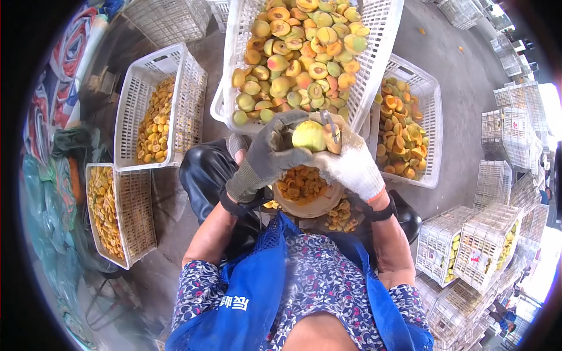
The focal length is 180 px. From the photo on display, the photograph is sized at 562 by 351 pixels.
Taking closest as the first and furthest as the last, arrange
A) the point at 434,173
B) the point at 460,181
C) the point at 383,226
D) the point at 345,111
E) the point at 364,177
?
the point at 364,177
the point at 383,226
the point at 345,111
the point at 434,173
the point at 460,181

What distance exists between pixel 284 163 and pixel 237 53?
0.328m

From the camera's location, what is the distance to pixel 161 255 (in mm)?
815

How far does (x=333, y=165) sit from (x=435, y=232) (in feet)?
2.984

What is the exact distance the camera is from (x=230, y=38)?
0.928ft

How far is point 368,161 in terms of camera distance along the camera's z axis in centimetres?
25.0

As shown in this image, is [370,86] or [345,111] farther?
[345,111]

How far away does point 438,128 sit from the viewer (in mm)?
558

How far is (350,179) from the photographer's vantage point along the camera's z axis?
25.5cm

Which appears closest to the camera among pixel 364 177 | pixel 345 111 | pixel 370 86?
pixel 364 177

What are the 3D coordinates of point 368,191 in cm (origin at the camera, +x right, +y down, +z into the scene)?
(11.4, 1.5, 25.9)

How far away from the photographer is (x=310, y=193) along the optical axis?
754 mm

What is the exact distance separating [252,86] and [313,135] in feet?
0.905

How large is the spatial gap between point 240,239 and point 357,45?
0.578 meters

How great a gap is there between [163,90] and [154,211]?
65.8 centimetres

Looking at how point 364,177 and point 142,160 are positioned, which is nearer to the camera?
point 364,177

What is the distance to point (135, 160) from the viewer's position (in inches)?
24.12

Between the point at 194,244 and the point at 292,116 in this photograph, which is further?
the point at 194,244

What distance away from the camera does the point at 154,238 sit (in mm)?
762

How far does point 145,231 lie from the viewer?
27.49 inches

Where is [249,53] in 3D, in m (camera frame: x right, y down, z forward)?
(-0.119, -0.342, 0.384)

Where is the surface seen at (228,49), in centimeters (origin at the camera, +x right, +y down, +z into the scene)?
(-14.3, -29.1, 30.0)

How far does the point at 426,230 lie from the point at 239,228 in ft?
3.264
